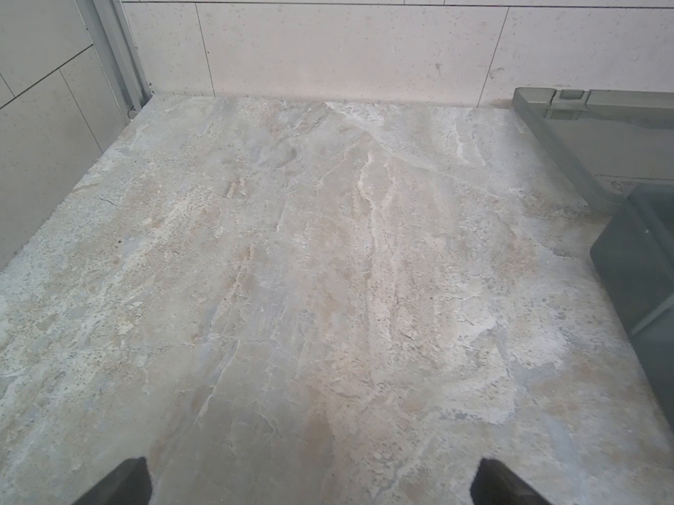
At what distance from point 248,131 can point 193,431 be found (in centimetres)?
26.5

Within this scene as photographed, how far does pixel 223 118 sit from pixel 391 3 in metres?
0.196

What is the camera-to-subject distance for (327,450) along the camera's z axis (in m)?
0.155

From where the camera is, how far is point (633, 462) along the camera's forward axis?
0.158m

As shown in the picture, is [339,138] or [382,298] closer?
[382,298]

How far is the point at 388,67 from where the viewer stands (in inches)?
15.60

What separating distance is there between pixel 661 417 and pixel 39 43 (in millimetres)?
504

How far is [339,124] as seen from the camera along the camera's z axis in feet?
1.150

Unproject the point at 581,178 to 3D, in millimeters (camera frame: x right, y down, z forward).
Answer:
(162, -45, 248)

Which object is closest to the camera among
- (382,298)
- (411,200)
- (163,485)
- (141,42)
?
(163,485)

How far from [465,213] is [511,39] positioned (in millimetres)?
217

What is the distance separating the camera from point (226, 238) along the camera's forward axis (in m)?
0.243

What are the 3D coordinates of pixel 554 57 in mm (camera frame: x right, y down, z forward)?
(217, -183, 382)

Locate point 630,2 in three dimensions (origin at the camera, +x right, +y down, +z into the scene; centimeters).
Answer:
(26.1, -20.9, 35.1)

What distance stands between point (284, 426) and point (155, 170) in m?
0.240

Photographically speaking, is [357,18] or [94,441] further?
[357,18]

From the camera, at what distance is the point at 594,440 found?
0.164 m

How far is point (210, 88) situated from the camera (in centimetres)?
42.2

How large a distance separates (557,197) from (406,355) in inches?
7.20

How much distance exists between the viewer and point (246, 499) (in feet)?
0.458

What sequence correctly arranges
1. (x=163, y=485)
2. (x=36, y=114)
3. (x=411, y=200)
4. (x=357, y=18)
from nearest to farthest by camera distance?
(x=163, y=485) → (x=411, y=200) → (x=36, y=114) → (x=357, y=18)

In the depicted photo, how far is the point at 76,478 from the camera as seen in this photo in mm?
141

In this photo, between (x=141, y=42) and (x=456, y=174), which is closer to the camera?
(x=456, y=174)
